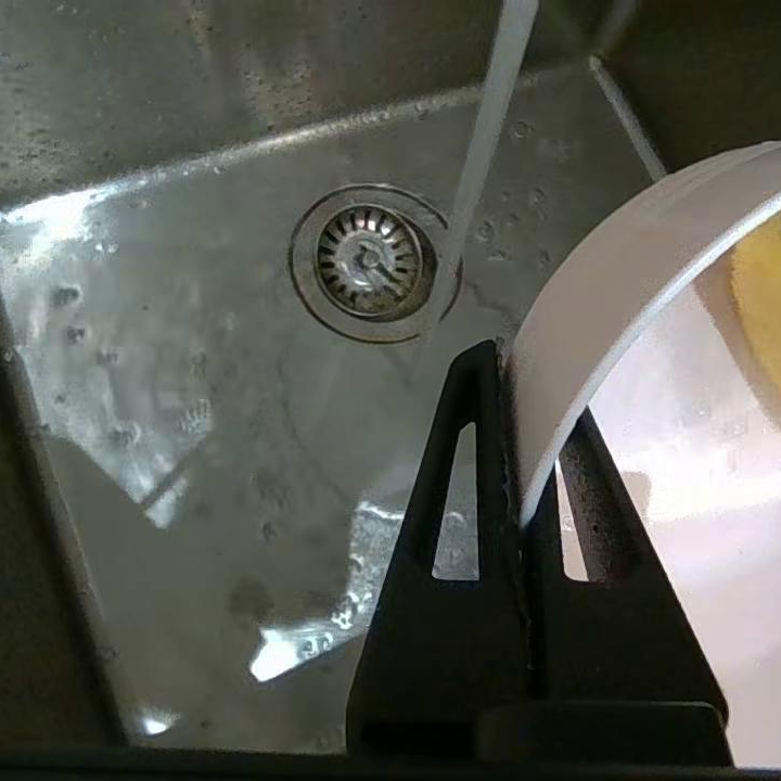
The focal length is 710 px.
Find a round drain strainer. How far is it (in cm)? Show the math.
Position in the image: (367, 247)
Endpoints: (316, 261), (422, 261)
Apparent size = 422 − 316 = 106 px
Physical size ≈ 7.4 cm
Depth = focal length × physical size ÷ apparent size = 710 × 7.4 ÷ 106 = 49.6 cm
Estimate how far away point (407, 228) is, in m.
0.503
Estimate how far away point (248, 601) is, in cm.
41.5
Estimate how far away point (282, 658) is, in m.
0.406
